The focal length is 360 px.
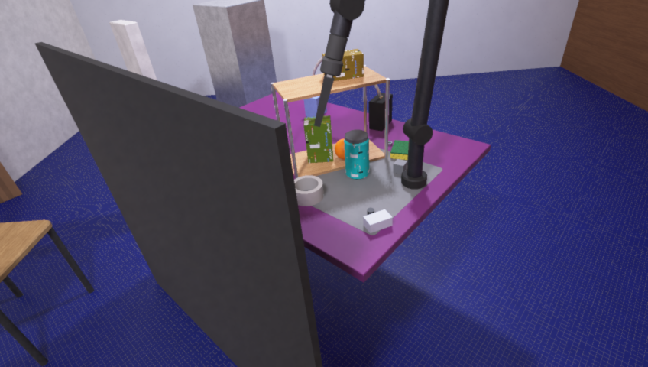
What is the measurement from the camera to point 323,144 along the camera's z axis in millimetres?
1272

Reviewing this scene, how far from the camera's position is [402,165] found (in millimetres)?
1203

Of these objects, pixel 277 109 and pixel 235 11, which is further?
pixel 235 11

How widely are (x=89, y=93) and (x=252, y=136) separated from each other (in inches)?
30.59

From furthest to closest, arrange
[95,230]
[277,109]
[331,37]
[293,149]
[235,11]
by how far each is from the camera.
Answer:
[235,11] → [95,230] → [277,109] → [293,149] → [331,37]

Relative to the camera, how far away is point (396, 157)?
130.3 centimetres

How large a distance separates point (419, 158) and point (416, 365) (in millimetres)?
842

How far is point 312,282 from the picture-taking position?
1.77m

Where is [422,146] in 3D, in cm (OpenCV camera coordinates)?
(30.0, -11.2, 108.0)

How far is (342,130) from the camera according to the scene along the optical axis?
60.75 inches

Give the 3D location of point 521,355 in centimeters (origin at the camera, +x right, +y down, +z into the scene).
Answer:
(77.0, 67.2, 139.1)

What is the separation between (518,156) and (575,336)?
57.12 inches

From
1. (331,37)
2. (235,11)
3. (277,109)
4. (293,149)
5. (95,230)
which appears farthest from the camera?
(235,11)

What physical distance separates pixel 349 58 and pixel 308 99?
19.89 inches

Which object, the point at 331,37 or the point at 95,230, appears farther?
the point at 95,230

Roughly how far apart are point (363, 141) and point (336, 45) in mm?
361

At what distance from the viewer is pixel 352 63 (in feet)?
3.81

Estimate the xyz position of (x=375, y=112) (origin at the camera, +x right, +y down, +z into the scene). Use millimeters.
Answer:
(213, -292, 1473)

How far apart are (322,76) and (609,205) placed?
6.306ft

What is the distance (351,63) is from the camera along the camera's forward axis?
116.1 centimetres

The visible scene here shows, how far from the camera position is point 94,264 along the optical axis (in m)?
2.00

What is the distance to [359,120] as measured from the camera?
161.3 centimetres
